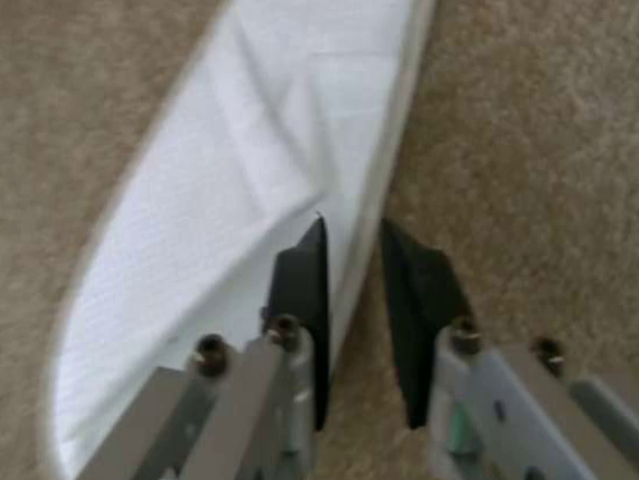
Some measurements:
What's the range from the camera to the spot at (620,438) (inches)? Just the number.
2.5
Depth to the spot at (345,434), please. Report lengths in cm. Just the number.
13.4
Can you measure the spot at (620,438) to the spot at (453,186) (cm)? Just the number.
8.6
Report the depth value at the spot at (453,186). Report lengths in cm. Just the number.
13.8
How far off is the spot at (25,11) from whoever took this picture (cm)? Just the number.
20.5
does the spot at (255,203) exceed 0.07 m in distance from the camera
yep
